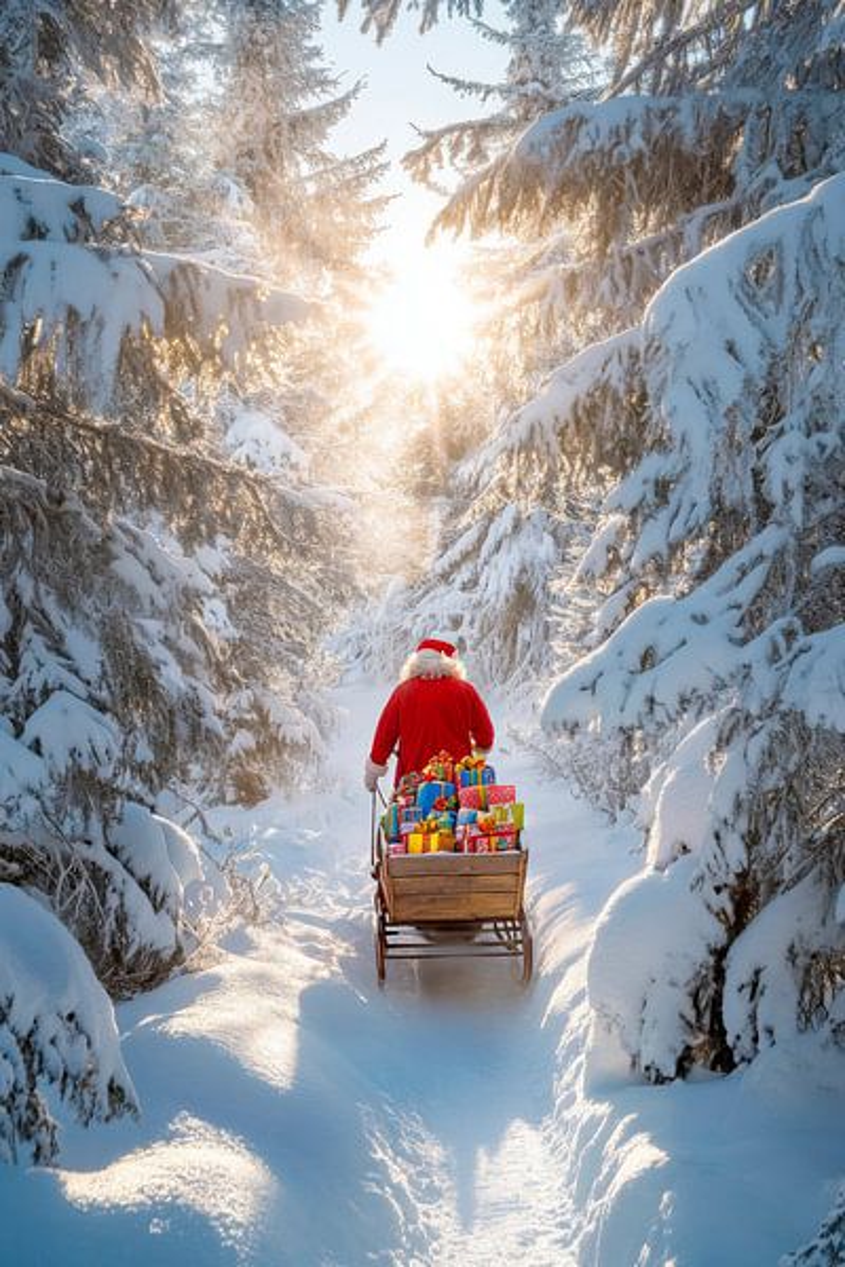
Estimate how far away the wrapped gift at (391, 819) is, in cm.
655.5
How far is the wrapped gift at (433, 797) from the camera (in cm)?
664.1
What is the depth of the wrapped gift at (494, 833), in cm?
623.8
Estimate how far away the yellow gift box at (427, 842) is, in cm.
619.3
